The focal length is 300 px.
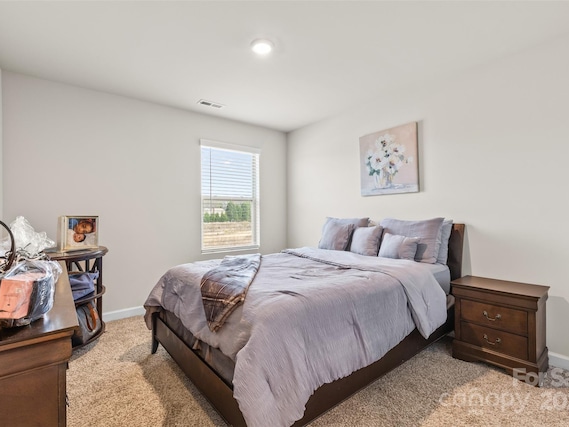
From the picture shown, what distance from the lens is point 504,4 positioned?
184 centimetres

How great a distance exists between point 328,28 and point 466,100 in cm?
152

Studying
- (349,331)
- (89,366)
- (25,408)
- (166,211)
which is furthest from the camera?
(166,211)

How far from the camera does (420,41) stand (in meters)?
2.25

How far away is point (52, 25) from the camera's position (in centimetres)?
215

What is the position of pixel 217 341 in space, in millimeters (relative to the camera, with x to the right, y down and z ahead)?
(-359, 690, 1608)

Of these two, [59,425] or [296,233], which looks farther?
[296,233]

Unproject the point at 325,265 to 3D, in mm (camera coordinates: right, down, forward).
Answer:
(346, 435, 2459)

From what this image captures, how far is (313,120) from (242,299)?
3.22 metres

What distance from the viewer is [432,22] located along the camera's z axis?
2.03m

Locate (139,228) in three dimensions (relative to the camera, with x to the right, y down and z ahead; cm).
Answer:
(-167, 17, 349)

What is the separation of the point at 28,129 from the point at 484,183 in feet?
14.0

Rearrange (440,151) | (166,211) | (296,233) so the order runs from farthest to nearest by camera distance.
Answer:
(296,233)
(166,211)
(440,151)

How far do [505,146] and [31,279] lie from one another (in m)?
3.12

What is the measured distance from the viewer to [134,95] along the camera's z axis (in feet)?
11.0

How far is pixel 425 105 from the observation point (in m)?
2.99

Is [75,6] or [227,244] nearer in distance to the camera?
[75,6]

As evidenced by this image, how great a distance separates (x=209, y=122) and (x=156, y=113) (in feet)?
2.17

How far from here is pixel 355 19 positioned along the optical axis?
2011 mm

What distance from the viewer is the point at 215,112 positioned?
3.87 m

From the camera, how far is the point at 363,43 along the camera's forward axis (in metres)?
2.29

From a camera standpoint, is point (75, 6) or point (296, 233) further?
point (296, 233)

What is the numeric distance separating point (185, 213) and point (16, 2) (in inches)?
92.7
